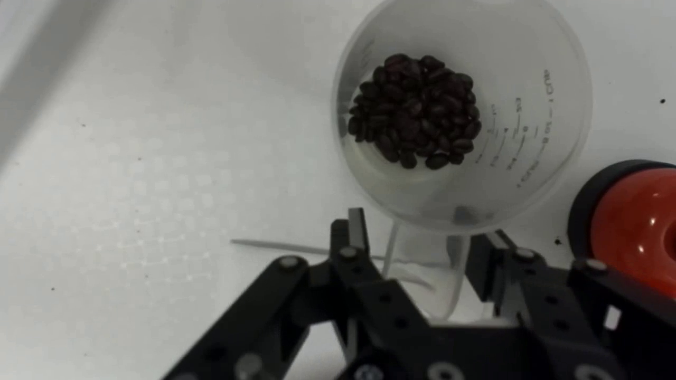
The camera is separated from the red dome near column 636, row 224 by 18.3 centimeters.
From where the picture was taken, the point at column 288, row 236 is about 21.8 centimeters away.
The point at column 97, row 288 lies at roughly 22.2 centimeters from the camera.
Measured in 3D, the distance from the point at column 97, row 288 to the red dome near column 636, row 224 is 28.5 centimeters.
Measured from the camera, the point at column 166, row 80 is 20.9 centimeters away.
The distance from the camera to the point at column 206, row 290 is 22.2 centimeters.
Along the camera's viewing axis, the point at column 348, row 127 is 19.8 centimeters out.
